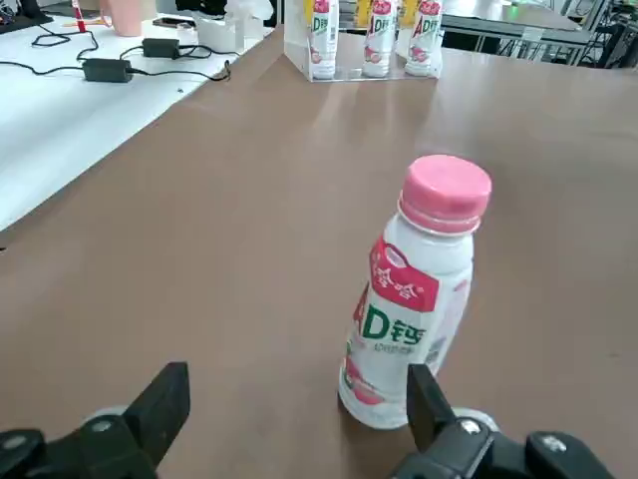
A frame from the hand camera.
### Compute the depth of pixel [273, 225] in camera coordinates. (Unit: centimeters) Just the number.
46.6

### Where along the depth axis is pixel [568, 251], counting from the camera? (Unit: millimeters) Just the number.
471

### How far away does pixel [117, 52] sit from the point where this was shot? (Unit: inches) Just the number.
36.7

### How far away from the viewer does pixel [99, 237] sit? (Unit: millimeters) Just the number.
424

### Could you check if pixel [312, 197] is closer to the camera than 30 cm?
No.

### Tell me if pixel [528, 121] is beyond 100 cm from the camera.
No.

